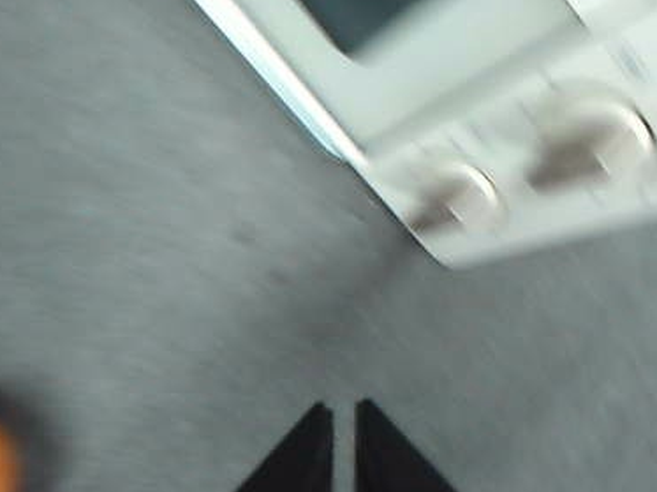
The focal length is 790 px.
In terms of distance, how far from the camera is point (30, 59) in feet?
1.08

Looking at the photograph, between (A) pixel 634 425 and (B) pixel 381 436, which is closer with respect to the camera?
(B) pixel 381 436

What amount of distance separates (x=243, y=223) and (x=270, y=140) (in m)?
0.04

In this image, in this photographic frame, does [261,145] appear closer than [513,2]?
No

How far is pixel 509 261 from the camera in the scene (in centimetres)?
41.3

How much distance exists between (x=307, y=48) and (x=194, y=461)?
0.17 meters

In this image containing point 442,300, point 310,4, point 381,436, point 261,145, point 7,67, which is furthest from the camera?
point 442,300

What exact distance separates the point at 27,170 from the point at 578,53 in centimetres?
21.6

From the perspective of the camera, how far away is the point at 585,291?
43.0cm

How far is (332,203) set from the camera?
37.5 centimetres

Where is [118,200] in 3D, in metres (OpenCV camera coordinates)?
(-0.088, -0.019, 0.333)

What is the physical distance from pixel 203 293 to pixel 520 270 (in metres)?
0.17

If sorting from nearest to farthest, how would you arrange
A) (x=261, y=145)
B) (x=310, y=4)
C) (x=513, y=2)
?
(x=513, y=2), (x=310, y=4), (x=261, y=145)

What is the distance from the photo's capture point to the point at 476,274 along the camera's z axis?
0.40 metres

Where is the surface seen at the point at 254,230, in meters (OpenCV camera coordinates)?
(-0.033, -0.007, 0.356)

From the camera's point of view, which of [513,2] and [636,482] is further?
[636,482]

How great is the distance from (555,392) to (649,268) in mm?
100

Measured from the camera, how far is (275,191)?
364 mm

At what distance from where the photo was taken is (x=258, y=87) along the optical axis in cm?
36.9

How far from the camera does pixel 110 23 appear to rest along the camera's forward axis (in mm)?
345

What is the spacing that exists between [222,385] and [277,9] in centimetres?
15.7

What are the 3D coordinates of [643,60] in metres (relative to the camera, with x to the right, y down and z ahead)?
(0.084, -0.050, 0.212)

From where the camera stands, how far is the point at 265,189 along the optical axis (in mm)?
362
